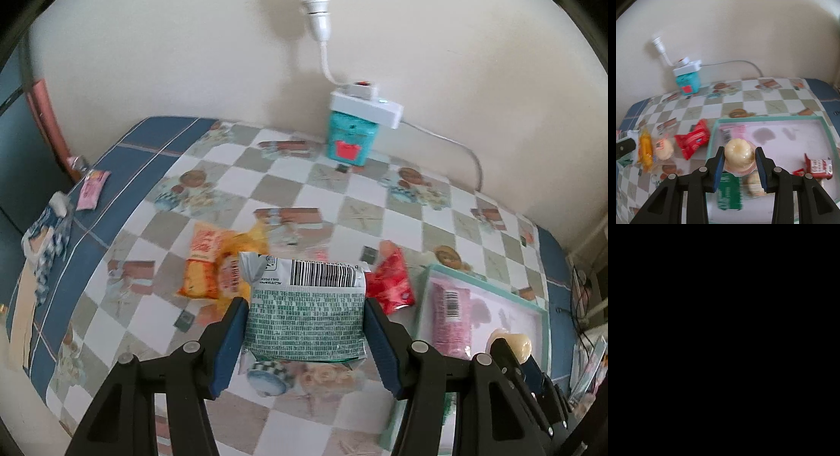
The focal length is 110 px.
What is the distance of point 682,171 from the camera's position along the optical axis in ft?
0.68

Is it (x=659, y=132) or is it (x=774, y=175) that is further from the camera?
(x=659, y=132)

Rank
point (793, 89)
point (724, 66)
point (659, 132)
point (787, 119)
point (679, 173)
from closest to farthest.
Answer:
point (679, 173) → point (787, 119) → point (659, 132) → point (793, 89) → point (724, 66)

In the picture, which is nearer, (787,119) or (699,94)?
(787,119)

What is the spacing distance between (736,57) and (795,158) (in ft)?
1.30

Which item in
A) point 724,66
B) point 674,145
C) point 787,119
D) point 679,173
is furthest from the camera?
point 724,66

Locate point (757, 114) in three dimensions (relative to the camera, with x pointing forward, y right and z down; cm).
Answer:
(29.2, 8.2, 0.6)

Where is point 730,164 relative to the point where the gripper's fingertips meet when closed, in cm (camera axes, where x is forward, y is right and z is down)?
(-2.4, -1.2, 0.7)

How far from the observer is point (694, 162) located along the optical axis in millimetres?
220

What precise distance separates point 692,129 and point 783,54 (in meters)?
0.44

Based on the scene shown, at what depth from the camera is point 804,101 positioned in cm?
29.6

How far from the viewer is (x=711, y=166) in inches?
3.12

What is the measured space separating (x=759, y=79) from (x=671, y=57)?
0.39 metres

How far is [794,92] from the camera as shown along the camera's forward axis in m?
0.33

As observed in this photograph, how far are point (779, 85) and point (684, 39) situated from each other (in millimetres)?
419

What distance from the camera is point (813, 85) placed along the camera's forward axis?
0.35 m

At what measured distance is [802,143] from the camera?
0.20 m

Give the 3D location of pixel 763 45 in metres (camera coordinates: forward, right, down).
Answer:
(0.338, 0.132, -0.264)

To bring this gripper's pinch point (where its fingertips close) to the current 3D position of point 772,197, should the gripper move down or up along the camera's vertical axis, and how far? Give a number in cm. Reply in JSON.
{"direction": "down", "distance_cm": 11.0}

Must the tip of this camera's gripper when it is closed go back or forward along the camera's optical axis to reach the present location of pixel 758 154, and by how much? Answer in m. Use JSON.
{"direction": "back", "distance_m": 0.032}

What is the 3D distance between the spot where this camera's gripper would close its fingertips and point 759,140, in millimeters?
123

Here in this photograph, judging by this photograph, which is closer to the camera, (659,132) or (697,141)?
(697,141)

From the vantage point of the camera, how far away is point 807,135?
0.21 m

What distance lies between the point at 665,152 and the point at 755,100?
306 mm

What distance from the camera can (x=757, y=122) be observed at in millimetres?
252

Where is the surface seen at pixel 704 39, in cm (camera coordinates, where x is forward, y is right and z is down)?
(33.2, -9.8, -27.7)
